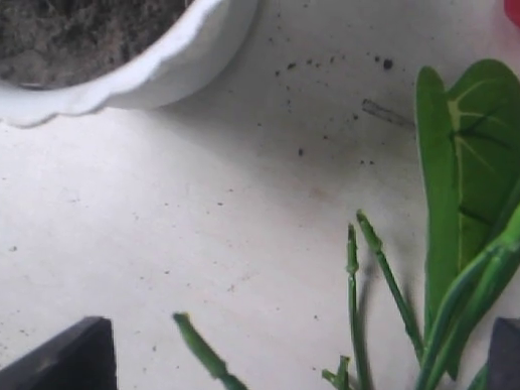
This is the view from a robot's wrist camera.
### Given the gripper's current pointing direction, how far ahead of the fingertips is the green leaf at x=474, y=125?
Only counting the approach direction, the green leaf at x=474, y=125 is forward of the fingertip plane by 0.065 m.

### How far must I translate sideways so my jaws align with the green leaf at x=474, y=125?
Taken left-right from the claw, the green leaf at x=474, y=125 is located 0.057 m right.

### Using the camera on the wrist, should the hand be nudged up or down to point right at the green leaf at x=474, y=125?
For the jaws to point directly at the green leaf at x=474, y=125, the camera frame direction is up.

